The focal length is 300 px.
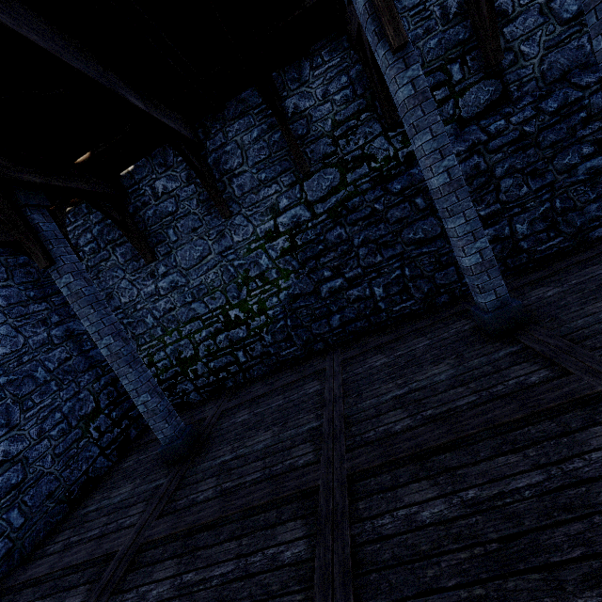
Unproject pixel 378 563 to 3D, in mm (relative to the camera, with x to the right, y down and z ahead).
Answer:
(628, 2129, 2438)

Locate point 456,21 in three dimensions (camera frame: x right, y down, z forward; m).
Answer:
(2.99, -5.38, 5.79)

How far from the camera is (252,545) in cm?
318

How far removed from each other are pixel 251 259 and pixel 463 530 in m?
6.20

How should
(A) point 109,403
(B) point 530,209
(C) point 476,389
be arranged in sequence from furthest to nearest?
(A) point 109,403 > (B) point 530,209 > (C) point 476,389

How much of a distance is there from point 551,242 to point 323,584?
6.83m

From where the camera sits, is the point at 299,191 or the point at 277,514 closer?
the point at 277,514

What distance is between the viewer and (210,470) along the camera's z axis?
4.89 meters

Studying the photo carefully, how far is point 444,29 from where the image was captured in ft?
19.1

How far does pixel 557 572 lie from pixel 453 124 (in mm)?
7023

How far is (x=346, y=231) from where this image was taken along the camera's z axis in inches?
269

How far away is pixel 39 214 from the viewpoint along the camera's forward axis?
16.5ft

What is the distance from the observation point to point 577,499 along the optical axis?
2.20 m

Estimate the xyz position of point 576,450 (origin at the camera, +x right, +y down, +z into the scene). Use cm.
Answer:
(230, 125, 252)

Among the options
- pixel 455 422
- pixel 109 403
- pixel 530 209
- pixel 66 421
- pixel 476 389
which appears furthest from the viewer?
pixel 109 403

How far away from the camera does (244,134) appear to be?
6.66 metres

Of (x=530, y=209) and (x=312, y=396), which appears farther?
(x=530, y=209)

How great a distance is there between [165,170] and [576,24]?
8599 mm

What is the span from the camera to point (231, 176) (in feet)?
22.6

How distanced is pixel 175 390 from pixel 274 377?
3.12 meters

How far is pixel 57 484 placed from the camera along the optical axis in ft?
19.7

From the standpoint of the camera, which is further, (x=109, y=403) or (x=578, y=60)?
(x=109, y=403)

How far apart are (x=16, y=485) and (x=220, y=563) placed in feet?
16.1
